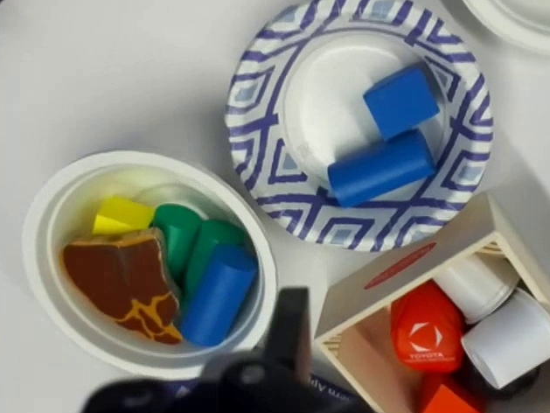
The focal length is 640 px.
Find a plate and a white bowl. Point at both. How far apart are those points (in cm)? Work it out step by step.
Plate: pixel (350, 37), depth ~ 37.1 cm
White bowl: pixel (151, 178), depth ~ 39.8 cm
Gap in the image plane ~ 14.7 cm
Depth gap = 39.8 - 37.1 = 2.7 cm
Total distance = sqrt(gap in the image plane**2 + depth gap**2) = sqrt(14.7**2 + 2.7**2) = 14.9 cm
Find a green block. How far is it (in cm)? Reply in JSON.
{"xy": [175, 218], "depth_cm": 40.7}
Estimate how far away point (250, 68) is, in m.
0.35
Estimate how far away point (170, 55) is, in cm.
39.0
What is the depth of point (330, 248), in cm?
43.9
